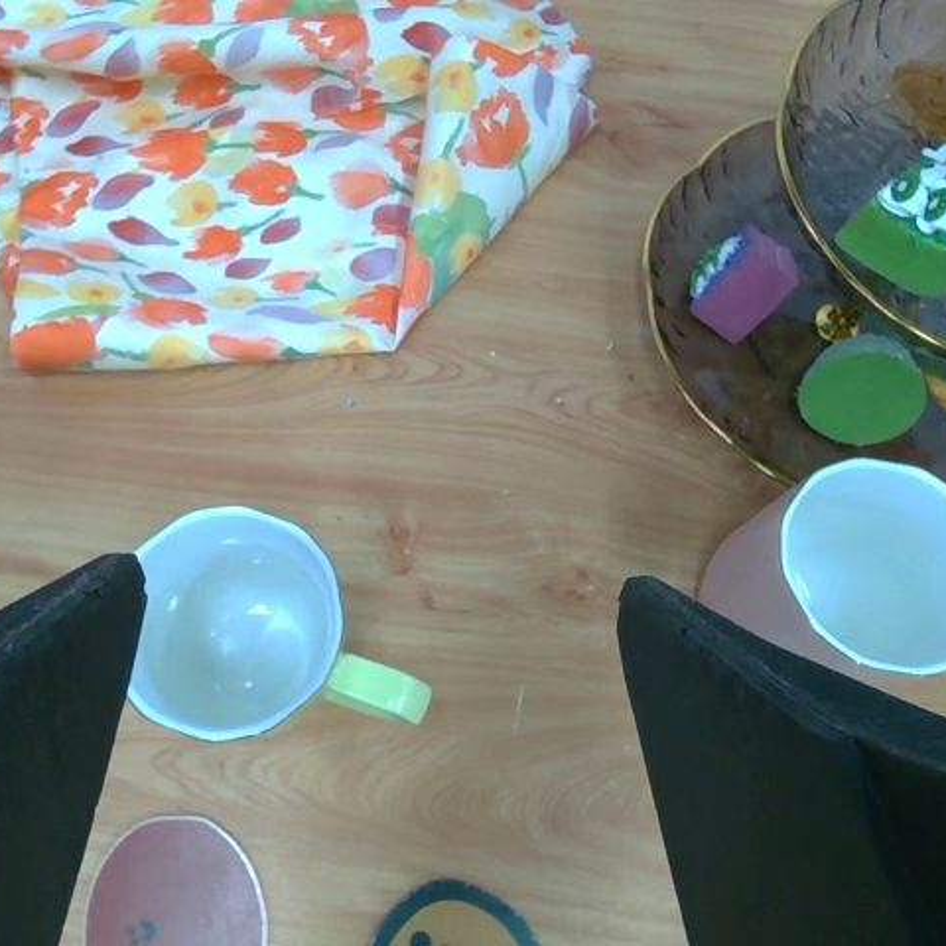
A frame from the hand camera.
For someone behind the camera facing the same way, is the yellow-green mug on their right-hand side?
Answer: No
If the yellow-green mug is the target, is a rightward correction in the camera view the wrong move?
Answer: Yes
